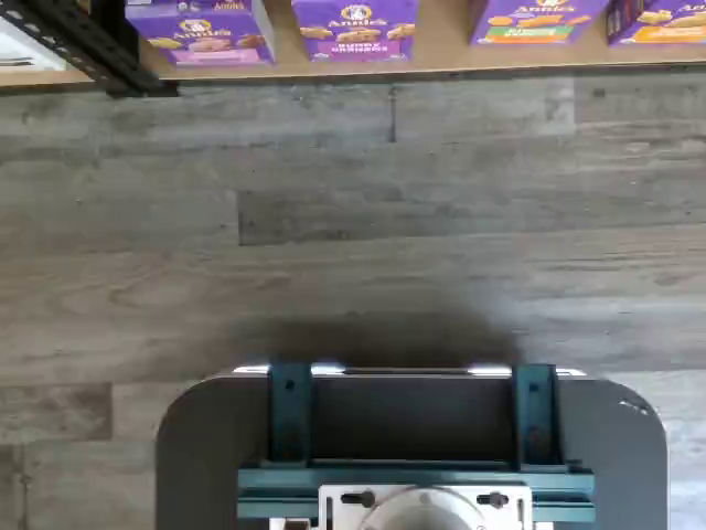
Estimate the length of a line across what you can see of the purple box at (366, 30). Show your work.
True size ≈ 13.7 cm
Edge pixels: (300, 30), (414, 30)
Size in pixels = 414 − 300 = 114 px
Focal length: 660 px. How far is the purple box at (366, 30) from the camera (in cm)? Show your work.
Depth = focal length × true size / size in pixels = 660 × 13.7 / 114 = 79.3 cm
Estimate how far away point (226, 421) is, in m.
0.666
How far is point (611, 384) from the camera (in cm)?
66.1
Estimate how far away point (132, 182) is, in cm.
99.8
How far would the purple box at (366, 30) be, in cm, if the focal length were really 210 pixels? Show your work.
Depth = focal length × true size / size in pixels = 210 × 13.7 / 114 = 25.2 cm
